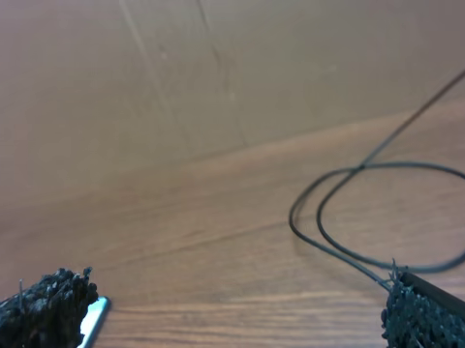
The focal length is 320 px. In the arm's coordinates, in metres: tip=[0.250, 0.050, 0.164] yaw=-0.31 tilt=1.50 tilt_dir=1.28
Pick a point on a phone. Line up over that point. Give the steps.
Phone: pixel (95, 315)
Spot straight below the gripper: below the picture
Gap right in the picture ≈ -0.231 m
Gap up in the picture ≈ 0.164 m
Picture right, in the arm's axes = (cos(yaw), sin(yaw)) = (cos(-0.31), sin(-0.31)) = (0.952, -0.305)
Picture up, in the arm's axes = (-sin(yaw), cos(yaw)) = (0.305, 0.952)
Move = gap right × picture right + gap up × picture up = -0.231 × (0.952, -0.305) + 0.164 × (0.305, 0.952) = (-0.170, 0.227) m
New position = tip + move = (0.250, 0.050) + (-0.170, 0.227) = (0.080, 0.277) m
Distance to move = √((-0.170)² + 0.227²) = 0.284 m
Lined up before the move (within 0.02 m)? 0.284 ≥ 0.02, so no
